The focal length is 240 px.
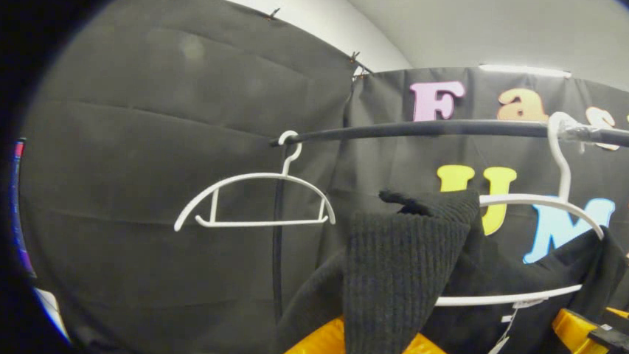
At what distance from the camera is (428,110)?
1.17m

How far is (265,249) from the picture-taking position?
1003mm

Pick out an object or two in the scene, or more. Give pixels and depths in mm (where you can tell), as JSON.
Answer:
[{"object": "black rail", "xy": [480, 129], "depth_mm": 223}, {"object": "black knitted garment", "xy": [399, 272]}, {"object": "white hanger", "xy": [557, 202]}]

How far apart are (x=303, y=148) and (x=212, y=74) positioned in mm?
617

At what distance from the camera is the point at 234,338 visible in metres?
0.81

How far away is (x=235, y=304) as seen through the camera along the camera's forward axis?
86.1cm

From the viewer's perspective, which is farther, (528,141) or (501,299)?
(528,141)

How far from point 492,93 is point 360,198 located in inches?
38.45

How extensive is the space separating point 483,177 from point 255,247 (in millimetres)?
1070

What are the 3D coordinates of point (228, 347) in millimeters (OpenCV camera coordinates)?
(-466, 873, 774)

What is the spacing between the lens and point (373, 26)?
267.5cm

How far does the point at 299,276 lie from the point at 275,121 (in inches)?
34.30

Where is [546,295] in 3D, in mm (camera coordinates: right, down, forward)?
(235, 139, 121)

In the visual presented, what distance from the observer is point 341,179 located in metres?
1.26

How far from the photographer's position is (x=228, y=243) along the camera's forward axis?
0.89m

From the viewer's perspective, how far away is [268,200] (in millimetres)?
1035

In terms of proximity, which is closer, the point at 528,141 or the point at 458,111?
the point at 528,141

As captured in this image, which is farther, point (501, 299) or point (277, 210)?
point (277, 210)
